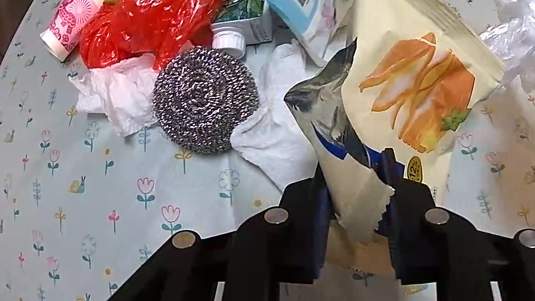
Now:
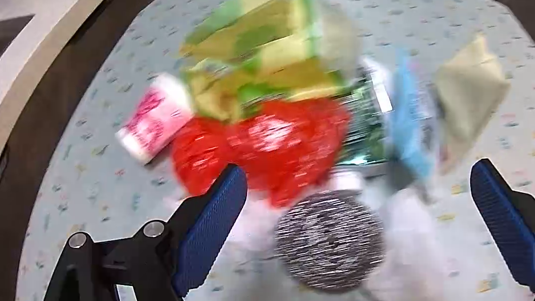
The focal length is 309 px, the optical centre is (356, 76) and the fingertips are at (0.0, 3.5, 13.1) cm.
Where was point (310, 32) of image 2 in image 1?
out of view
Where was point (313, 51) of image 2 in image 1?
out of view
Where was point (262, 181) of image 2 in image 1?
[143, 40]
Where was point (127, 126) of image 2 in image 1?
[48, 26]
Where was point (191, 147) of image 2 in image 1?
[93, 27]
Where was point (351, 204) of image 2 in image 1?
[222, 55]
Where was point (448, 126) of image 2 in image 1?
out of view
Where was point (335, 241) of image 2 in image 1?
[200, 90]
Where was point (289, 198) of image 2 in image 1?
[170, 57]
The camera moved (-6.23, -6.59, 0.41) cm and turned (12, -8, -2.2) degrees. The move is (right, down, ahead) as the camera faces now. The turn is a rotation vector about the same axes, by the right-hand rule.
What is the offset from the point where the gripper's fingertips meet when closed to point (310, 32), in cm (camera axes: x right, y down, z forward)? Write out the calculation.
In image 1: out of view, so can't triangulate
Depth ≈ 23.1 cm
Right of the camera = (x − centre x) × depth / focal length = (310 − 356) × 23.1 / 309 = -3.4 cm
Down from the camera = (y − centre y) × depth / focal length = (32 − 76) × 23.1 / 309 = -3.3 cm
From the fingertips = (right, down, depth) − fingertips = (-3.4, -3.3, 23.1) − (0.0, 3.5, 13.1) = (-3.4, -6.8, 10.0) cm
Between the fingers? no
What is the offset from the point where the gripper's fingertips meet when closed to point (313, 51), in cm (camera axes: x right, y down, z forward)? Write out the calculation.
In image 1: out of view, so can't triangulate
Depth ≈ 22.9 cm
Right of the camera = (x − centre x) × depth / focal length = (313 − 356) × 22.9 / 309 = -3.2 cm
Down from the camera = (y − centre y) × depth / focal length = (51 − 76) × 22.9 / 309 = -1.9 cm
From the fingertips = (right, down, depth) − fingertips = (-3.2, -1.9, 22.9) − (0.0, 3.5, 13.1) = (-3.2, -5.4, 9.8) cm
Between the fingers? no
